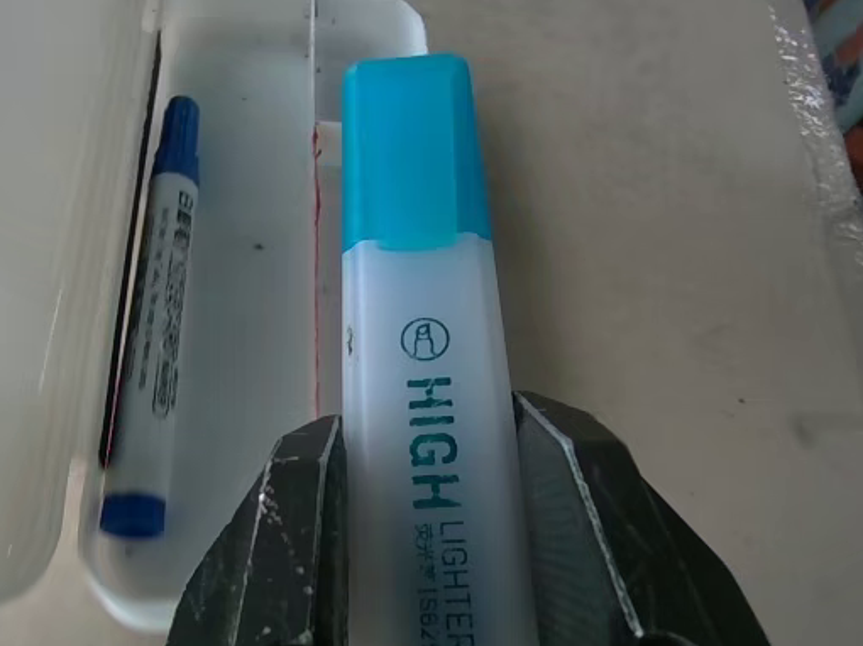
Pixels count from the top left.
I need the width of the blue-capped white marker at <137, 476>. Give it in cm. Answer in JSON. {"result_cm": 1.3}
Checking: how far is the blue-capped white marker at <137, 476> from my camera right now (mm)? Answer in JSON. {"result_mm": 144}
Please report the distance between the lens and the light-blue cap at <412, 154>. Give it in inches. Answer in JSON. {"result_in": 4.5}
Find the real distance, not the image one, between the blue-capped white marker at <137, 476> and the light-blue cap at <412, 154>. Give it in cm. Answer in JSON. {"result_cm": 8.7}
